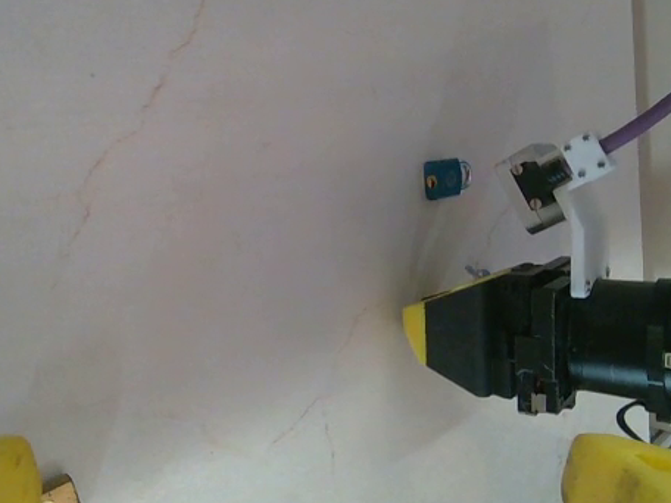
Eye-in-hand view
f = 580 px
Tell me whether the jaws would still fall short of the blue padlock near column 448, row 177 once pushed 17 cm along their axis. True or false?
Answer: true
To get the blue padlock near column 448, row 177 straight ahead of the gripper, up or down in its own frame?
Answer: Move down.
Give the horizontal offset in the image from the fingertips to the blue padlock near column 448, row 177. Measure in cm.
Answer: Just about 9.5 cm right.
